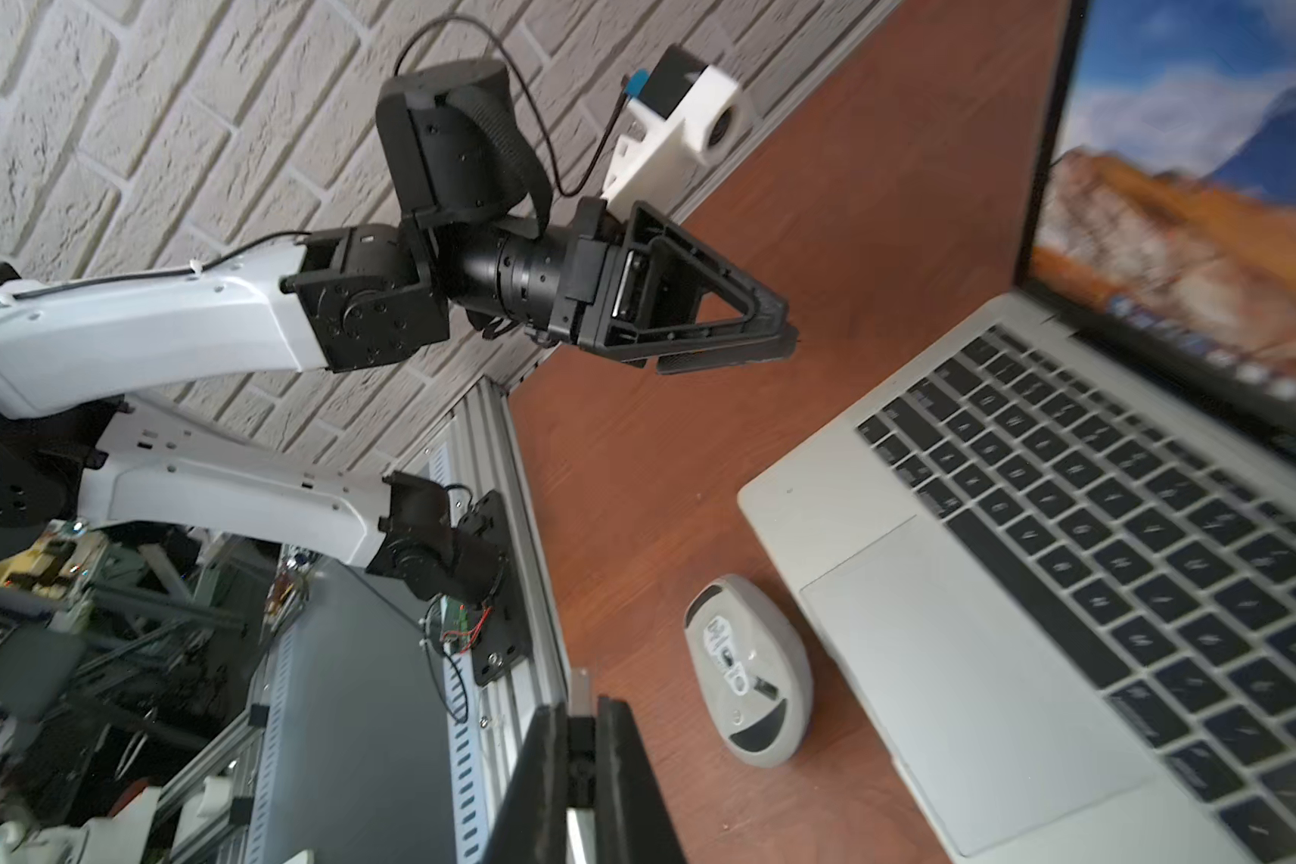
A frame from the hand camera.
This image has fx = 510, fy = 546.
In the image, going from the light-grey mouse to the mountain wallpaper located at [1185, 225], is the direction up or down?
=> up
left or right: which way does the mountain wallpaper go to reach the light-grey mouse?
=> left
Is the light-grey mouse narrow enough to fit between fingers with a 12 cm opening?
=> yes
